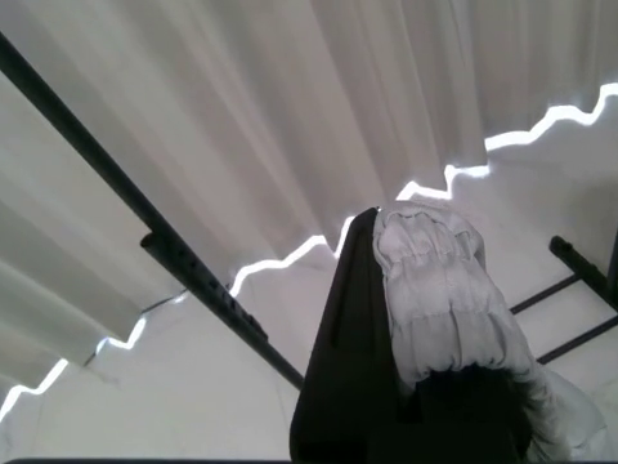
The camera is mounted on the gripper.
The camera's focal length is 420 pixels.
Report the point-to-point distance between the surface at [524, 57] and the surface at [610, 56].
A. 0.51 m B. 0.34 m
B

How far back from the lens is the surface at [27, 311]?
A. 0.66 m B. 2.60 m C. 0.33 m D. 1.31 m
D

Range to the surface at [207, 38]?
A. 0.25 m B. 1.00 m C. 0.50 m
B

How far away does the surface at [610, 56] sit from the point where this was shot?
A. 1.28 m B. 2.56 m
A

What distance separates the surface at [457, 134] from the camera?
A. 0.93 m B. 1.32 m
B

